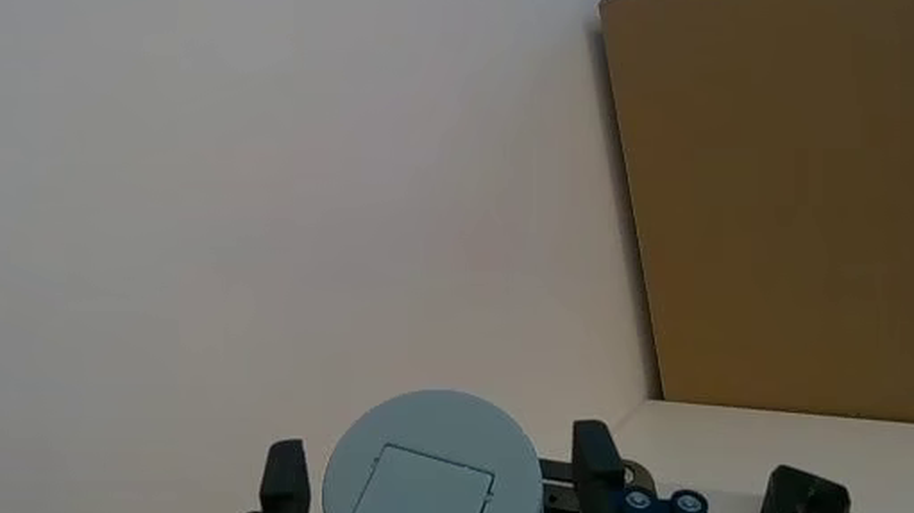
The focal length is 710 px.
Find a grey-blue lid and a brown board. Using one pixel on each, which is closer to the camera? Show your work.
Grey-blue lid: at (433, 479), depth ≈ 17.3 cm
Brown board: at (795, 81), depth ≈ 75.0 cm
Depths: 17.3 < 75.0
Answer: grey-blue lid
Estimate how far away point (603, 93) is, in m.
0.886
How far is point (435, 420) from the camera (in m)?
0.181
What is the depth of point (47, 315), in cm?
39.4
